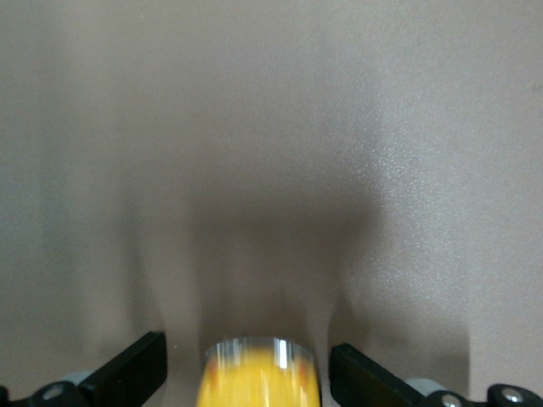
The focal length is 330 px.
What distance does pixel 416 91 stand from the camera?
119mm

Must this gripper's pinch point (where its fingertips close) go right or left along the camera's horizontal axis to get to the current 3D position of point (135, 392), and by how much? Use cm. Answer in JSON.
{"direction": "left", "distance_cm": 4.2}

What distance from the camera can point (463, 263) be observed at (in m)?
0.120

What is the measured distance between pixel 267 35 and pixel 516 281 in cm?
12.9

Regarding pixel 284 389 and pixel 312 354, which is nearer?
pixel 284 389

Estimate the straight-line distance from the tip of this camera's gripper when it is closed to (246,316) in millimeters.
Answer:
38

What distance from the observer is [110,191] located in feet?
0.443

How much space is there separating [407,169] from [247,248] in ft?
0.221

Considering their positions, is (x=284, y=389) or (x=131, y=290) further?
(x=131, y=290)

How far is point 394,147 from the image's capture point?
0.396 feet

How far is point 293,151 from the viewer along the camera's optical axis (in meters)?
0.125

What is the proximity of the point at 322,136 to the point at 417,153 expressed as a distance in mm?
35

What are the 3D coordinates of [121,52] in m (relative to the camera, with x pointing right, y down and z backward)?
(-0.061, -0.062, -0.131)

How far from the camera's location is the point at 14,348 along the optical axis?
14.4 cm

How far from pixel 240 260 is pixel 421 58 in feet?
0.331

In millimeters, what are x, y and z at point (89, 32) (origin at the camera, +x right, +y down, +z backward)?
(-75, -71, -132)

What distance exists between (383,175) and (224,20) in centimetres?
8.5

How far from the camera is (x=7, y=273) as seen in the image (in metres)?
0.143

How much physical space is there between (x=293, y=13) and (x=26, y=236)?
0.144 m

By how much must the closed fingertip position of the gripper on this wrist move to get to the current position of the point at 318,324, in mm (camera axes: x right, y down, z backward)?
(28, -17, 37)

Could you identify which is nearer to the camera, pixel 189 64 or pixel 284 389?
pixel 284 389

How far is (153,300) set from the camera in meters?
0.135

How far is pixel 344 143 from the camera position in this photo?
4.83 inches

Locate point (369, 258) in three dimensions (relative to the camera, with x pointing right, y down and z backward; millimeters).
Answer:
(36, 19, -124)
